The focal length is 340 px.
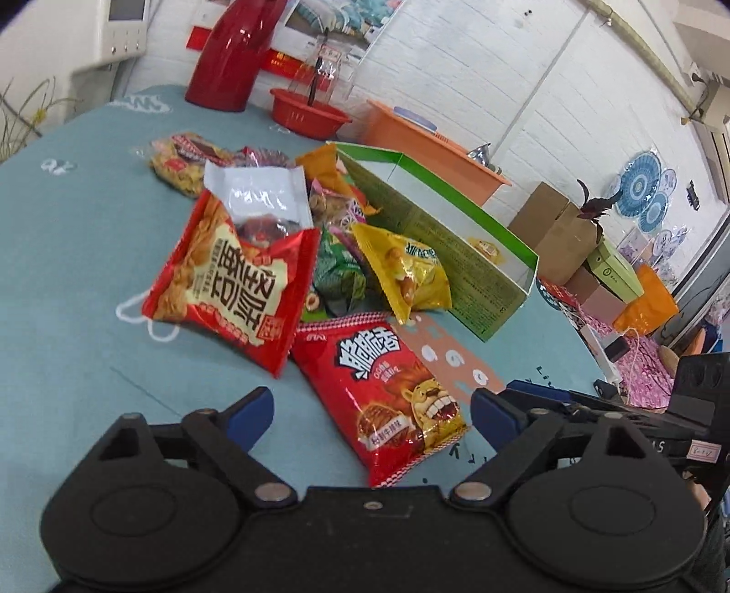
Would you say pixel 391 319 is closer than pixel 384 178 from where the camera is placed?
Yes

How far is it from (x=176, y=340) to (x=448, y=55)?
2.738 ft

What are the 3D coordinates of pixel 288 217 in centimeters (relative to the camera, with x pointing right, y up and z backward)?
(-7.0, 7.8, -26.6)

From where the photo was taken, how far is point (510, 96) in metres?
0.72

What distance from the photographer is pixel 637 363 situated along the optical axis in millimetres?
1009

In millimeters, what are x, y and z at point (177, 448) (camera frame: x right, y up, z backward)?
(-54, -37, -77)

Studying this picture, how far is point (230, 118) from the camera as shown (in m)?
0.50

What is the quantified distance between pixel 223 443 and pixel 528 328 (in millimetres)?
429

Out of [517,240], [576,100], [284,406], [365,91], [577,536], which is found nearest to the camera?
[577,536]

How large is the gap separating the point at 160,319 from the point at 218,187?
0.13 meters

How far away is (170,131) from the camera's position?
36.0 cm

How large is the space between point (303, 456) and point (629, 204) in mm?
1466

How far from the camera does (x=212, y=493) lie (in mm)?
54

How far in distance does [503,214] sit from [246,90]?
814 millimetres

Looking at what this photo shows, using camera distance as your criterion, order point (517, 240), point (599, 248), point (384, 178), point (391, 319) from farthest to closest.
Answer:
point (599, 248)
point (384, 178)
point (517, 240)
point (391, 319)

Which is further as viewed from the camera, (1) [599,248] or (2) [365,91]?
(1) [599,248]

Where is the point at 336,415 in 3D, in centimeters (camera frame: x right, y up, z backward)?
(-2.0, -5.6, -17.8)

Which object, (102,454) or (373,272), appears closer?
(102,454)

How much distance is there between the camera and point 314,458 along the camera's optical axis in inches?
6.44

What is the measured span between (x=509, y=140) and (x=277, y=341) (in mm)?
916

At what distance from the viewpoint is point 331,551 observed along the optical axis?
0.148 ft

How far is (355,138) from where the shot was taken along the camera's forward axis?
0.74 meters

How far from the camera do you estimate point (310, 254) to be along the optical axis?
18.2 cm
